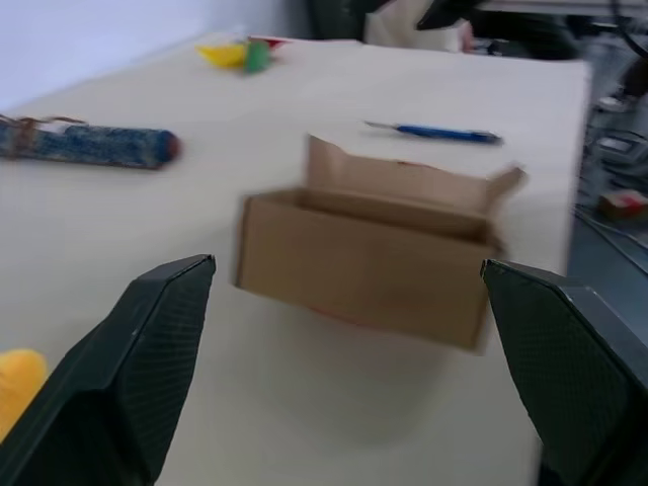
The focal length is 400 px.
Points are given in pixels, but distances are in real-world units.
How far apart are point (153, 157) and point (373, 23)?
2.874 feet

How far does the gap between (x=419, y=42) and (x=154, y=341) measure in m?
0.958

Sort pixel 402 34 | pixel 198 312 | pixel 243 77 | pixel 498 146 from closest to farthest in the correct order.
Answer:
pixel 198 312 < pixel 498 146 < pixel 243 77 < pixel 402 34

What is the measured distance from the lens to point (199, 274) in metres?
0.091

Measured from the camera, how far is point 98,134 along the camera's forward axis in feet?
1.492

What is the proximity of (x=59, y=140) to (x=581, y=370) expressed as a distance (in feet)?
1.789

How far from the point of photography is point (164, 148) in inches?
17.53

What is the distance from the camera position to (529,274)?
0.083 metres

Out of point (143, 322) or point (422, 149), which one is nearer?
point (143, 322)

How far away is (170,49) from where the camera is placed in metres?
0.804

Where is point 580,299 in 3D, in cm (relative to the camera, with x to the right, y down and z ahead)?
(4.6, 1.0, 7.0)

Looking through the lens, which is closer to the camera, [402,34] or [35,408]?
[35,408]

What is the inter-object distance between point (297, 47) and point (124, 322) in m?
0.839

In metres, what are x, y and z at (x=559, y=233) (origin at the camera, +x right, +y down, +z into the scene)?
(0.195, -0.008, 0.328)

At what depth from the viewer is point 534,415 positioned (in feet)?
0.255

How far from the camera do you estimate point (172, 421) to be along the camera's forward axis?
0.074m

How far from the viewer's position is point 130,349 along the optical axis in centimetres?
6.0

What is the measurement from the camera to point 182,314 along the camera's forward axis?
7.9 cm

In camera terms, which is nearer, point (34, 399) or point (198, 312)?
point (34, 399)

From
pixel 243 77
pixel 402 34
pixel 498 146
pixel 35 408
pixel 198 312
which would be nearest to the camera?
pixel 35 408

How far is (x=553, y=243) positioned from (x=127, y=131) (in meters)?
0.450

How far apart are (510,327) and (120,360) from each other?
3.06 inches

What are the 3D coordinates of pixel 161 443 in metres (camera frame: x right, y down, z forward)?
(-0.028, 0.035, 0.070)
